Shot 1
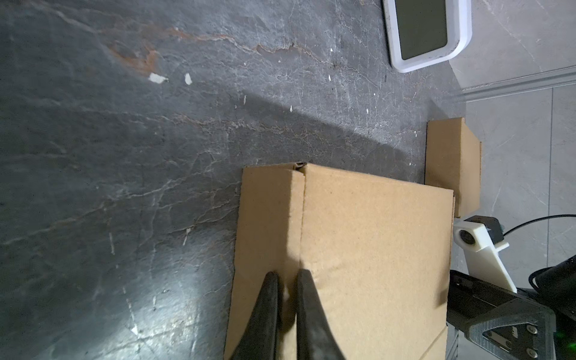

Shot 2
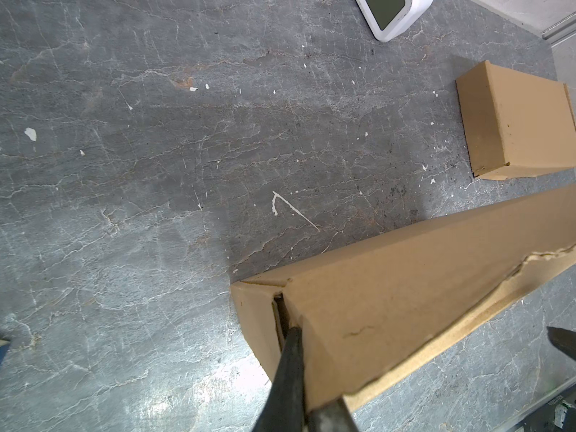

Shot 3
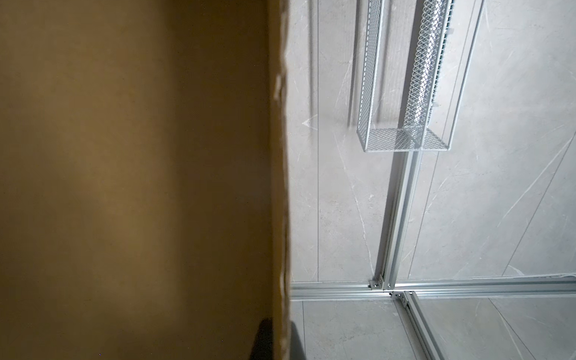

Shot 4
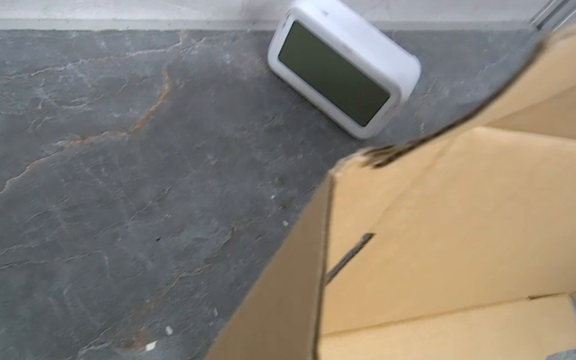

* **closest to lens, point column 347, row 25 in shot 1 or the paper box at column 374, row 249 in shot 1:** the paper box at column 374, row 249 in shot 1
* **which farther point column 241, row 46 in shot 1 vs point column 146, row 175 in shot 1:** point column 241, row 46 in shot 1
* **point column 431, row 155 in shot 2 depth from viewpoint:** 35.9 centimetres
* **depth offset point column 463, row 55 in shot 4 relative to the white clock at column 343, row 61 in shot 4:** 23.9 centimetres
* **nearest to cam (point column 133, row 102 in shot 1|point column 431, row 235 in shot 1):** point column 133, row 102 in shot 1
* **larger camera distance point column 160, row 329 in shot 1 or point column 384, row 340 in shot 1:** point column 384, row 340 in shot 1
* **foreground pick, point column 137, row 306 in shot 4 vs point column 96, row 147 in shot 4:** point column 137, row 306 in shot 4
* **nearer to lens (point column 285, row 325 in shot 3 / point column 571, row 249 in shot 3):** point column 285, row 325 in shot 3
